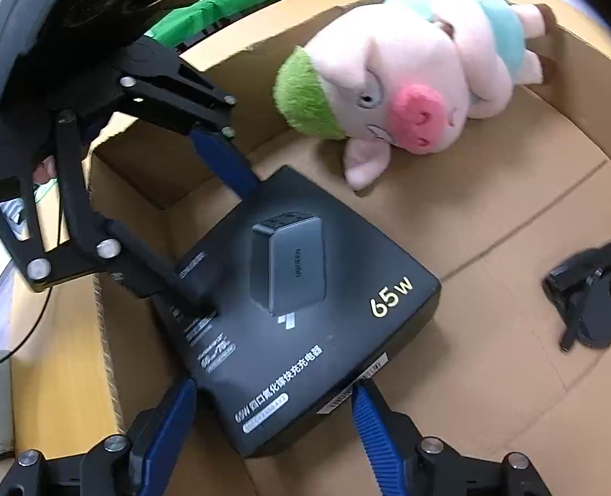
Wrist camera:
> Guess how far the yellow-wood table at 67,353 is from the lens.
around 0.230 m
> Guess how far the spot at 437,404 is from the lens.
around 0.130 m
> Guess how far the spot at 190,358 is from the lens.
around 0.128 m
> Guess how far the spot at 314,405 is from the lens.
around 0.105 m
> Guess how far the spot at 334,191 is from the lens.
around 0.204 m
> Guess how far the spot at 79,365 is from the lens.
around 0.219 m
